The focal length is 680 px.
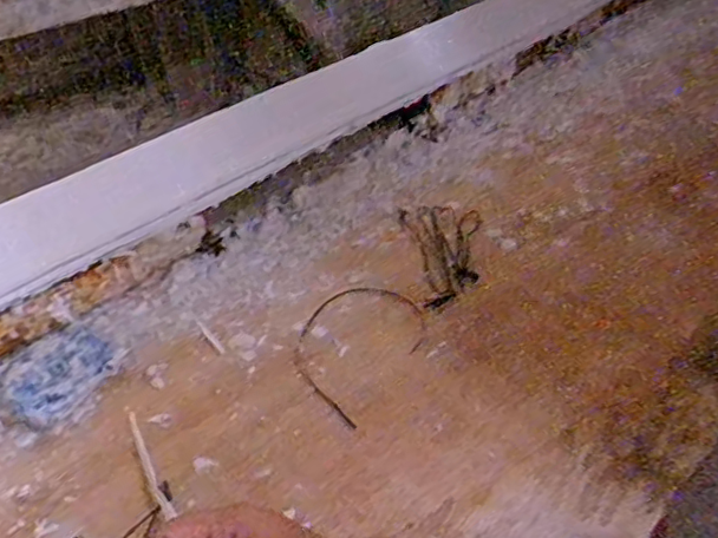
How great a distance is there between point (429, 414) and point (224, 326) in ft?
0.630

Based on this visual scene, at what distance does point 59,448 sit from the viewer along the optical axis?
1.622 ft

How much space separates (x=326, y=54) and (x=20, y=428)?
152.6 centimetres

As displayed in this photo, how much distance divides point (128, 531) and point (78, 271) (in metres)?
0.227

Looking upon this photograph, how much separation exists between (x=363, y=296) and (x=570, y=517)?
262 millimetres

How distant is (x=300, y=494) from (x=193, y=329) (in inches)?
7.31

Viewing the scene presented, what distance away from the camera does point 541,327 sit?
23.81 inches

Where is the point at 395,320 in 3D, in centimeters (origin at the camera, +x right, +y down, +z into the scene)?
(3.3, 4.6, 61.4)

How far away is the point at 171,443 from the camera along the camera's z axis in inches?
19.83

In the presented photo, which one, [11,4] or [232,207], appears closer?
[232,207]

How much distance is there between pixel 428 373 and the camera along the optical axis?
571 mm

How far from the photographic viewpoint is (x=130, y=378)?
1.792 feet

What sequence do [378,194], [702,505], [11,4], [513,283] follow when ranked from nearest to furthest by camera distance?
[702,505] → [513,283] → [378,194] → [11,4]

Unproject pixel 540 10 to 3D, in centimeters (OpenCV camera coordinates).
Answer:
(30.2, -43.2, 113.1)

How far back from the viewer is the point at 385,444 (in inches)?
20.20

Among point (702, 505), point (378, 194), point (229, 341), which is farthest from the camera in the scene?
point (378, 194)

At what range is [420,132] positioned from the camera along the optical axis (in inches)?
33.90

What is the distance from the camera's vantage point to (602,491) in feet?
1.572

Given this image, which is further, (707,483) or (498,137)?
(498,137)

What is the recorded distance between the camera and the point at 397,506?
0.469 meters

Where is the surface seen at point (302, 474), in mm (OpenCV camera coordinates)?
(-40, 148, 488)

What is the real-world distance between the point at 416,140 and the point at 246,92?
63.4 centimetres

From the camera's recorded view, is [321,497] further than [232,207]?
No
